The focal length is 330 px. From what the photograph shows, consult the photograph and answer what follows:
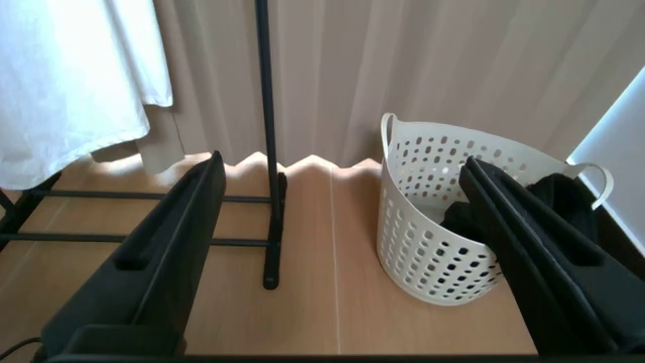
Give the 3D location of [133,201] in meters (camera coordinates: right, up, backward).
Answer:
(-0.591, -0.058, -1.029)

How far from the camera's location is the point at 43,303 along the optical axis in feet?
2.580

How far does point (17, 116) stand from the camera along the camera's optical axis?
1.891 ft

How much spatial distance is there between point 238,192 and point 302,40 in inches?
20.57

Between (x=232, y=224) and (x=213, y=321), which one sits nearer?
(x=213, y=321)

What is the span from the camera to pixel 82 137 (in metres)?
0.696

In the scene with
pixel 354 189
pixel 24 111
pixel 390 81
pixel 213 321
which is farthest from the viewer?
pixel 354 189

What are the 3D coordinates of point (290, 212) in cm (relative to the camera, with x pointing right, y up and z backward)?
(-9.9, -9.4, -105.4)

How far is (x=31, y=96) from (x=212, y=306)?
1.873 ft

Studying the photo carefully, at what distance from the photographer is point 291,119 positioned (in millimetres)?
1014

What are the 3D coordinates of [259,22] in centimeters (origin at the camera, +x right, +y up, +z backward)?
(-10.9, 27.9, -57.2)

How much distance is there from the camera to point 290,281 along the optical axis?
0.876 meters

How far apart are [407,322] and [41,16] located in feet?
3.185

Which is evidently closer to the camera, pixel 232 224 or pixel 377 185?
pixel 232 224

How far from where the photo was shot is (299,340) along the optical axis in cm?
76.9

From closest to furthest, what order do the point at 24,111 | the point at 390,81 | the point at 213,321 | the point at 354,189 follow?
the point at 24,111
the point at 213,321
the point at 390,81
the point at 354,189

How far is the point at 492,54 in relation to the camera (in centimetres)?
89.9

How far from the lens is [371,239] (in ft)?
3.279

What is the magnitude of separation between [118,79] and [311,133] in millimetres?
588

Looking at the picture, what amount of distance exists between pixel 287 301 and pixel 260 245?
0.178m

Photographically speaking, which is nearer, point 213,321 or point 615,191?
point 213,321

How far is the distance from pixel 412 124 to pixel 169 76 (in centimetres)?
67.8

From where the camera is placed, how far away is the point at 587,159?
3.635 feet
